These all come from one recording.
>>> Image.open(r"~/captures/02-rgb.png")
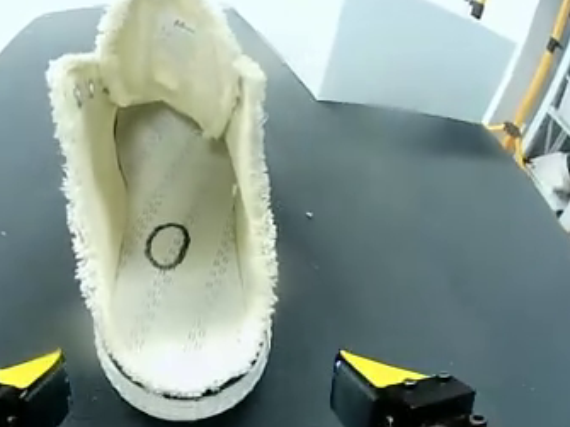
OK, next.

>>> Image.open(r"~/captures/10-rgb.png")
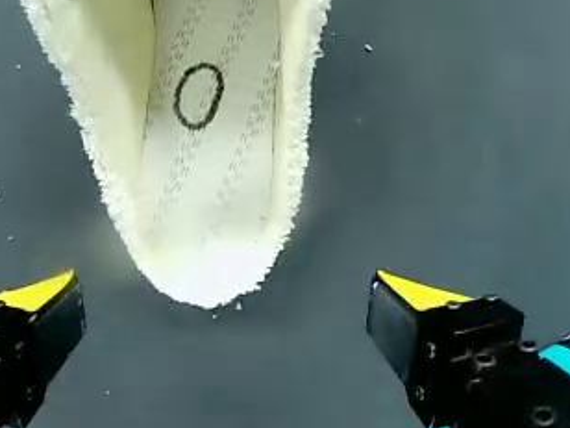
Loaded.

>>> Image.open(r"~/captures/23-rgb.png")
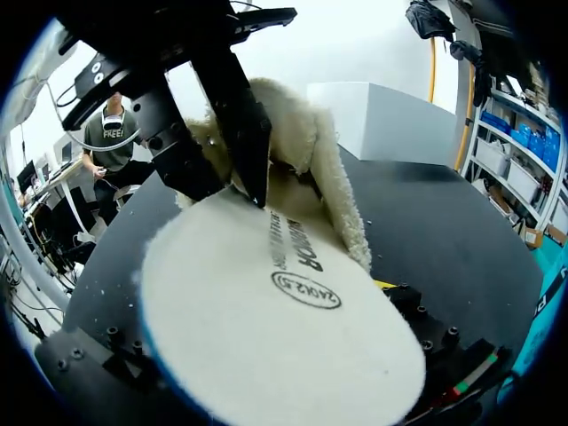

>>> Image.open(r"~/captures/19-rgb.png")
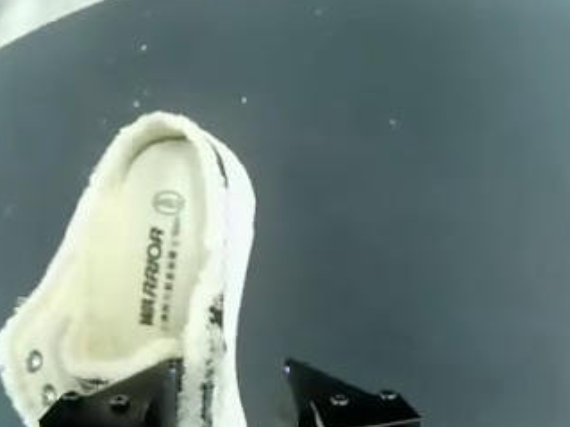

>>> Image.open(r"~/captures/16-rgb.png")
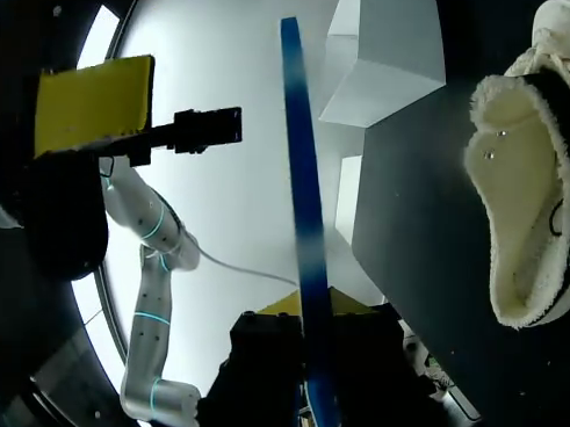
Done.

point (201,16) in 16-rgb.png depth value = 127 cm
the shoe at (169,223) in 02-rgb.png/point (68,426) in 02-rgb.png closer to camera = point (68,426) in 02-rgb.png
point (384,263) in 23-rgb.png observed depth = 13 cm
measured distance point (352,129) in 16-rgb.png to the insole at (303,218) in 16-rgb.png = 148 cm
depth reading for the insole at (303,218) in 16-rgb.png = 8 cm
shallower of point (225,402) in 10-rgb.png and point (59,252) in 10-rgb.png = point (59,252) in 10-rgb.png
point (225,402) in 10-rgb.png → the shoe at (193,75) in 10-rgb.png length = 18 cm
